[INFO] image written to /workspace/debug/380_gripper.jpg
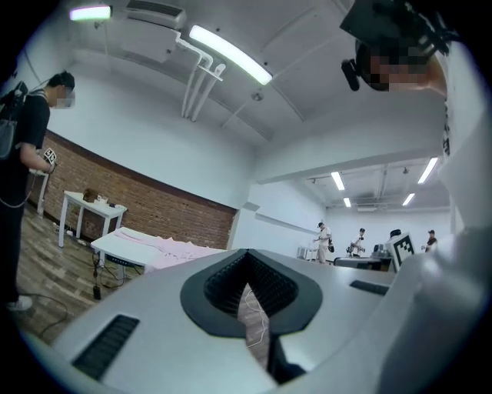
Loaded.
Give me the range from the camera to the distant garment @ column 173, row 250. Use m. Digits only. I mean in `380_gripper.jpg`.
0.84
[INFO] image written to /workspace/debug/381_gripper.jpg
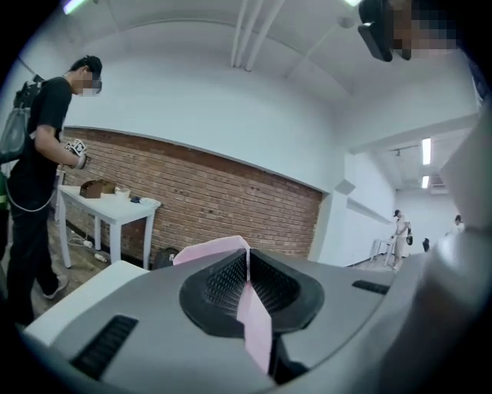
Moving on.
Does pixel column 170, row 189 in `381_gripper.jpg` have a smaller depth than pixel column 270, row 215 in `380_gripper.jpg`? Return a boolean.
true
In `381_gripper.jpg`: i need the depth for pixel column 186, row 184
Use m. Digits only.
1.11
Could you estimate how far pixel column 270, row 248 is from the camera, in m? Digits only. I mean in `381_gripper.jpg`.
1.37
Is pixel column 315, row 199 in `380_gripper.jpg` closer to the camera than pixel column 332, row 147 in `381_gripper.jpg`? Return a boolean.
false
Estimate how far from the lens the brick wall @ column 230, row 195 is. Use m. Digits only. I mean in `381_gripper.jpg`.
1.24
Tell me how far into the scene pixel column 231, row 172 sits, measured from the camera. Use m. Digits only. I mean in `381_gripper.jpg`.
1.24
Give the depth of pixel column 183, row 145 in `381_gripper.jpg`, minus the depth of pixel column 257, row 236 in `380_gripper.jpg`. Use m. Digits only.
-1.99
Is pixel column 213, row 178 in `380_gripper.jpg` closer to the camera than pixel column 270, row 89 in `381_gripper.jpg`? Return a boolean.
false
